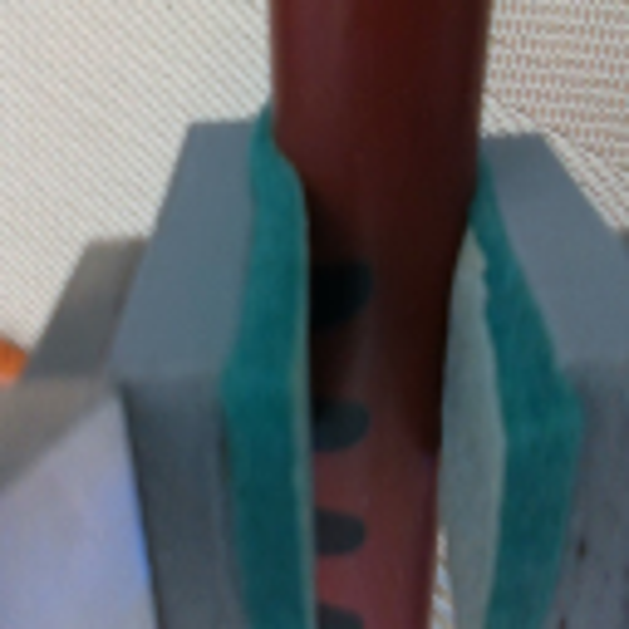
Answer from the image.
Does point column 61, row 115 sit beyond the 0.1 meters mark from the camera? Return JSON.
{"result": true}
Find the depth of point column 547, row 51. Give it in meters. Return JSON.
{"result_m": 0.147}
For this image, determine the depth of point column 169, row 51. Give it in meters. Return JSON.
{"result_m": 0.159}
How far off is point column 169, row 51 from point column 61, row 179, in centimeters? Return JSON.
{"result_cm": 4.2}
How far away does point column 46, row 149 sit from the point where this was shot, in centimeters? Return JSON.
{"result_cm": 16.9}
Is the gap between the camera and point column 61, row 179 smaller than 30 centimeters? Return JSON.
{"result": true}
